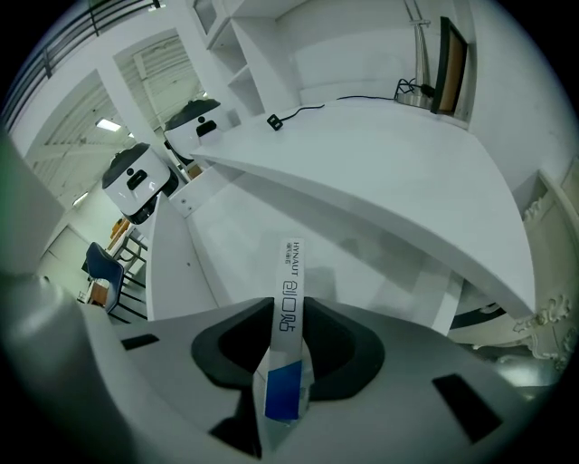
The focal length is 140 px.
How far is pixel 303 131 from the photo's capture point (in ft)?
0.589

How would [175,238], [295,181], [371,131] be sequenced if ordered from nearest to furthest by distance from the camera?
[295,181] → [371,131] → [175,238]

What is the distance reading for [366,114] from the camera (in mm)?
190

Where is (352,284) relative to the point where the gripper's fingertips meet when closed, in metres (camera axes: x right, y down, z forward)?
(0.088, 0.013, 0.050)

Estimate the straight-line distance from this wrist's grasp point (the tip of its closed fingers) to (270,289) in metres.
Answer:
0.082

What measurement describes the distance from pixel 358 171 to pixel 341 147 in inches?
2.00

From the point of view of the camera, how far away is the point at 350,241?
0.193 metres

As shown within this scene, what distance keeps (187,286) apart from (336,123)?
1.087 feet

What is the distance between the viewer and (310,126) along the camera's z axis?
193 mm

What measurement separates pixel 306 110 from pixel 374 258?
47.9cm

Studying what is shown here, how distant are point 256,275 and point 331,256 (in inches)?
4.57

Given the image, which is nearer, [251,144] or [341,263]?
[341,263]

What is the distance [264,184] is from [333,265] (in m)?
0.281

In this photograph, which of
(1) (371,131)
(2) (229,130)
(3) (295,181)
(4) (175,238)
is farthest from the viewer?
(2) (229,130)

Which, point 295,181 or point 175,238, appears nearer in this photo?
point 295,181

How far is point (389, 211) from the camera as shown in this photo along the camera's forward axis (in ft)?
0.202

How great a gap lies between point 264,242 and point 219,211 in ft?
0.631

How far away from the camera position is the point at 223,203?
1.185ft

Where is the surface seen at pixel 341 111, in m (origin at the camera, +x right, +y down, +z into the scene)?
(0.126, -0.285, 0.247)

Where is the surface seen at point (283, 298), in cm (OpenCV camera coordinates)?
(-0.3, 5.1, 9.8)

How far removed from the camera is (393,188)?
69 mm

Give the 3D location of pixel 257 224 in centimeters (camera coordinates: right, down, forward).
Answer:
(-6.2, -1.5, 26.9)

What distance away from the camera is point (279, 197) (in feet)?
0.997

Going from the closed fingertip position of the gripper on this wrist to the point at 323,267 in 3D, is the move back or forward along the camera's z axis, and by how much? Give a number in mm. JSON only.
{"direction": "forward", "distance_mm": 74}

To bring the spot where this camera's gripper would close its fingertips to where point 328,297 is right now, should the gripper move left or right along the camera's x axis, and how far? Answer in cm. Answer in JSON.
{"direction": "right", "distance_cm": 5.7}

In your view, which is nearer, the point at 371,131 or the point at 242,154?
the point at 371,131

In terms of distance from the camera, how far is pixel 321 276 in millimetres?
174
